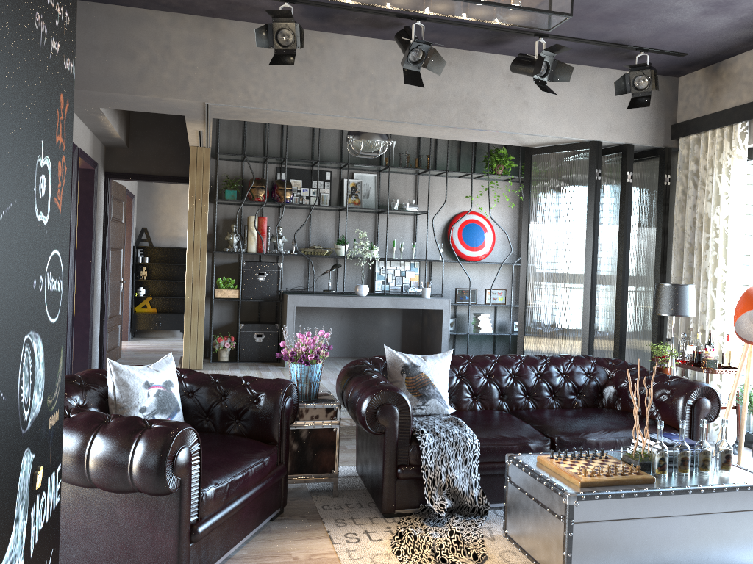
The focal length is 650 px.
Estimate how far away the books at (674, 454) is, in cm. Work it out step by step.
Edge pixels: (627, 449), (690, 452)
True size ≈ 35.5 cm
Size in pixels = √((690 - 627)² + (452 - 449)²) = 63 px
Distance from the camera = focal length × true size / size in pixels = 650 × 35.5 / 63 = 366.3 cm
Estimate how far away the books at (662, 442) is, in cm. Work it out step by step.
Edge pixels: (626, 450), (689, 444)
True size ≈ 36.0 cm
Size in pixels = √((689 - 626)² + (450 - 444)²) = 63 px
Distance from the camera = focal length × true size / size in pixels = 650 × 36.0 / 63 = 371.4 cm
